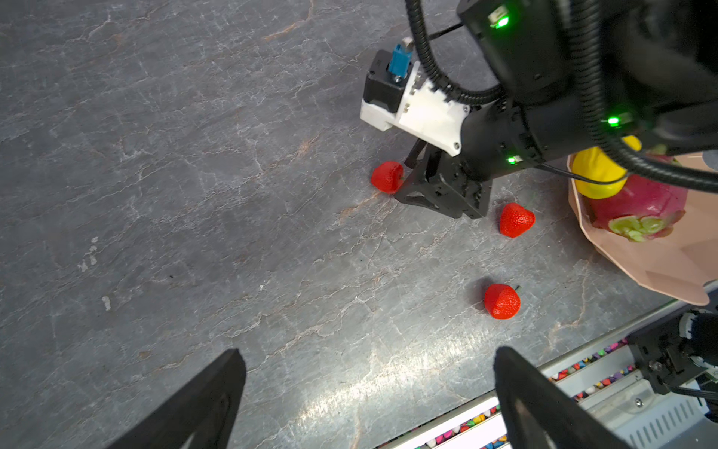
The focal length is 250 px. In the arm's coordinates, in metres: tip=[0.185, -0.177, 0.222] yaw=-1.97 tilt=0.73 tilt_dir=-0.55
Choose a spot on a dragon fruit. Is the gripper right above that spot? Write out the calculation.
Dragon fruit: pixel (639, 214)
Spot straight below the gripper: (334, 315)
Gap right in the picture ≈ 0.342 m
Gap up in the picture ≈ 0.104 m
Picture right, in the arm's axes = (cos(yaw), sin(yaw)) = (cos(-1.97), sin(-1.97)) = (-0.389, -0.921)
Picture up, in the arm's axes = (-sin(yaw), cos(yaw)) = (0.921, -0.389)
Move = gap right × picture right + gap up × picture up = 0.342 × (-0.389, -0.921) + 0.104 × (0.921, -0.389) = (-0.037, -0.355) m
Target = tip + move = (0.185, -0.177) + (-0.037, -0.355) = (0.148, -0.532) m
Length of the move = √((-0.037)² + (-0.355)²) = 0.357 m
Lined up (within 0.02 m)? 0.357 ≥ 0.02, so no
